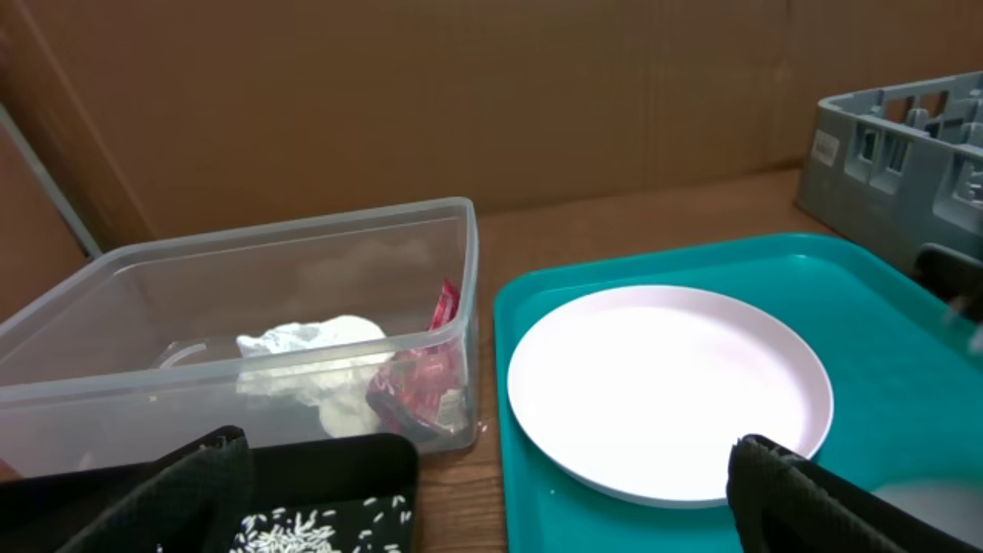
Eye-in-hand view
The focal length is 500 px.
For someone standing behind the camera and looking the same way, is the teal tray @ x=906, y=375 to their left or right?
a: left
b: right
b

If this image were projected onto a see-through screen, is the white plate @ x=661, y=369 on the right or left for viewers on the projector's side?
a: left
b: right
b

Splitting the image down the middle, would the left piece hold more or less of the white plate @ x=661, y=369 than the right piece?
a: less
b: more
a

